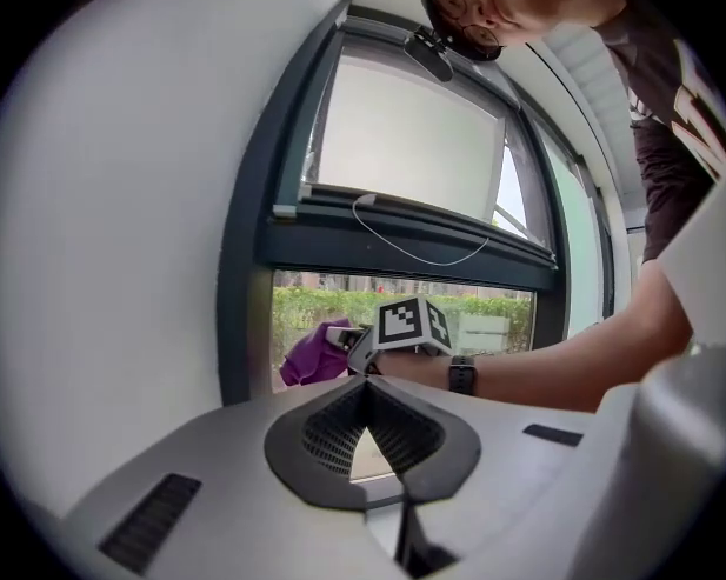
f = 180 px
<question>depth of the spot at pixel column 481, row 254
Report lengths in centimeters.</question>
<answer>33.0 cm or so.</answer>
<question>How far apart, point to point, are the cloth near column 314, row 354 and the spot at pixel column 244, row 320 (centimeters)?</question>
<answer>Straight line: 14.0 cm.</answer>
<question>Which is at less depth: the spot at pixel column 448, row 222 or the spot at pixel column 308, row 228?</question>
<answer>The spot at pixel column 308, row 228 is in front.</answer>
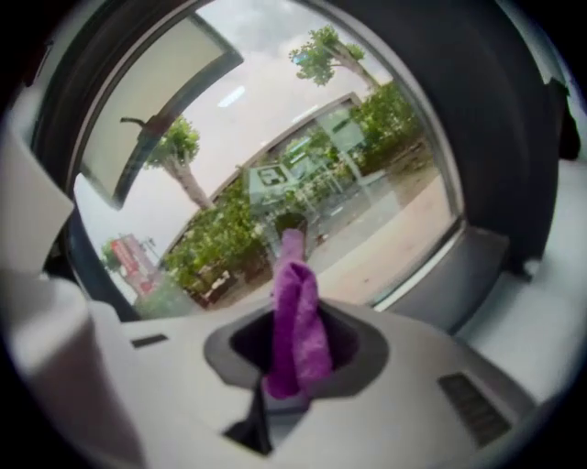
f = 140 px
<question>depth of the spot at pixel column 276, row 342
Report lengths in centimeters.</question>
<answer>7.6 cm or so.</answer>
<question>How far apart, point to point, are the spot at pixel column 359, row 322 and the cloth near column 295, row 321 (centimeters)?</question>
<answer>Straight line: 4.1 cm.</answer>
